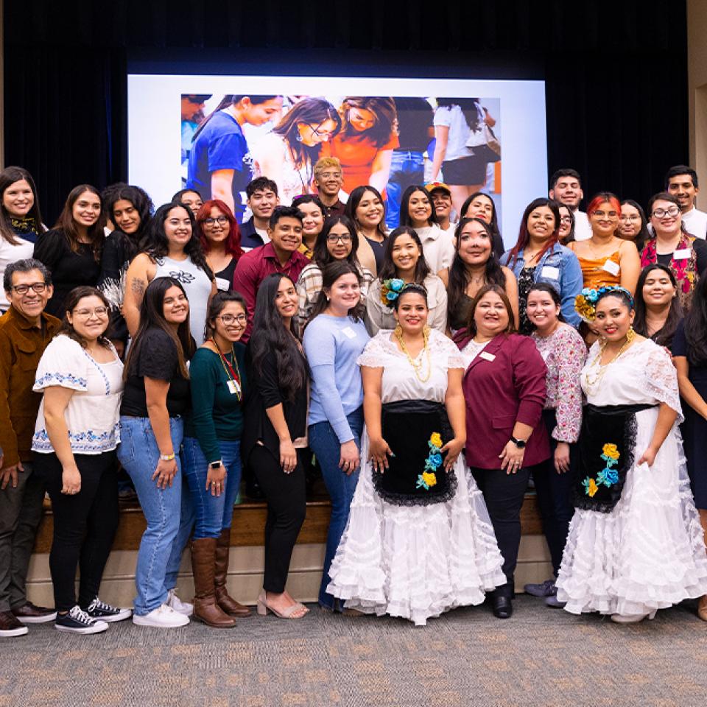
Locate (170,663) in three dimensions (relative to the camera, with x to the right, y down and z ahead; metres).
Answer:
(-0.67, 1.13, 3.29)

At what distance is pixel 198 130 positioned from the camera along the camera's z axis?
24.1 ft

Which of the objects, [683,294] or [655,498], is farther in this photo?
[683,294]

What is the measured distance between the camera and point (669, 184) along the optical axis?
5254 mm

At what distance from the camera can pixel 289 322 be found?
12.9 feet

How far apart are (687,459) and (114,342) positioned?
262 cm

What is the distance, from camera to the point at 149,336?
362cm

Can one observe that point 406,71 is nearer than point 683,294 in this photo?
No

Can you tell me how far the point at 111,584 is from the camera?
12.8ft

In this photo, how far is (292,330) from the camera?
4.02 m

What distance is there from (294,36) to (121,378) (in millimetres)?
4621

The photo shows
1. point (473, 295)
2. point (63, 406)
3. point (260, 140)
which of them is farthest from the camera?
point (260, 140)

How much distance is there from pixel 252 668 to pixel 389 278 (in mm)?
1807

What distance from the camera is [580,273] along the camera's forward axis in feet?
14.1

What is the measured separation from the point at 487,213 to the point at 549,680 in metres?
2.56

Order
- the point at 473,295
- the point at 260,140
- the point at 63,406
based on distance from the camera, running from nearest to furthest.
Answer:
the point at 63,406
the point at 473,295
the point at 260,140

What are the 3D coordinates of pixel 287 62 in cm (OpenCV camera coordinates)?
(-55, -241, 749)

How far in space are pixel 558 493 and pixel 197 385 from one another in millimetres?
1647

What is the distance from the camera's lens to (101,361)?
3.70 meters

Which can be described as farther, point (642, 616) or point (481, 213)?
point (481, 213)

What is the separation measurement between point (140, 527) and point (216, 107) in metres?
4.44

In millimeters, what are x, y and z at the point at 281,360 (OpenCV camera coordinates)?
(-298, 29, 3752)

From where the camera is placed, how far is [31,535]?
379 centimetres
